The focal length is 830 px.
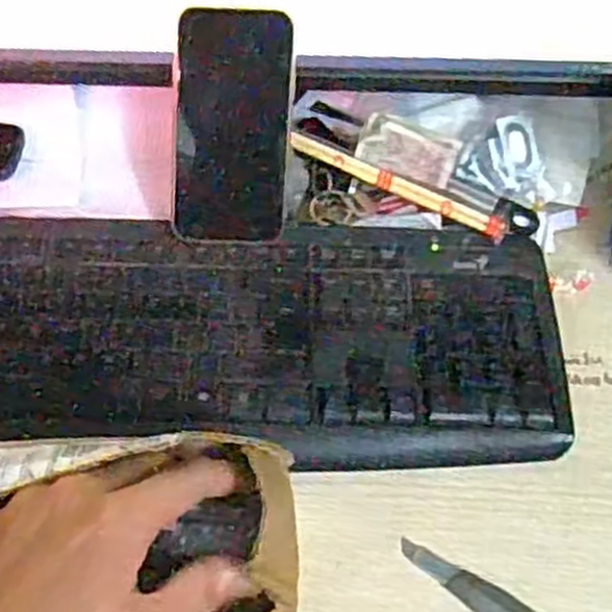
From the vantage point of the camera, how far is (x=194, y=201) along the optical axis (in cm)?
52.3

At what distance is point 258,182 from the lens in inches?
20.62

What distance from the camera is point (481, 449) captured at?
50.0cm

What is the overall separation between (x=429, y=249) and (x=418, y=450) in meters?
0.135

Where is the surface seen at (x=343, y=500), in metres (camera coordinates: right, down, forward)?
(0.021, 0.111, 0.497)

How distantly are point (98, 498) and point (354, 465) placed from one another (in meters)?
0.177

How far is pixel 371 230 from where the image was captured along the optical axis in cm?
55.2

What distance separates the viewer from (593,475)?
519 mm

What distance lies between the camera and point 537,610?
1.552 ft

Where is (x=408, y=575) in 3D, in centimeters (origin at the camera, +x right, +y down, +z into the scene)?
(5.5, 14.8, 48.3)

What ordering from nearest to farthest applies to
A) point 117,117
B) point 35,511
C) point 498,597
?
point 35,511 < point 498,597 < point 117,117

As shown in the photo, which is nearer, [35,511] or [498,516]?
[35,511]

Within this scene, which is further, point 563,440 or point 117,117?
point 117,117

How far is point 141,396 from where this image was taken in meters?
0.491

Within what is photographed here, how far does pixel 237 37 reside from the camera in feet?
1.611

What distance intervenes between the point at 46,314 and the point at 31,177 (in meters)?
0.113

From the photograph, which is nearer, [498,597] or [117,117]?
[498,597]

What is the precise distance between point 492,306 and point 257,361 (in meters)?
0.154

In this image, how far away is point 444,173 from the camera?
55.1 cm

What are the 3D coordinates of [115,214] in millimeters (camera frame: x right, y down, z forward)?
(-130, -62, 549)

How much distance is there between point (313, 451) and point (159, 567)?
0.151 metres

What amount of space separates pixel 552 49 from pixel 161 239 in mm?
282

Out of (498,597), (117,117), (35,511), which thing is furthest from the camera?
(117,117)
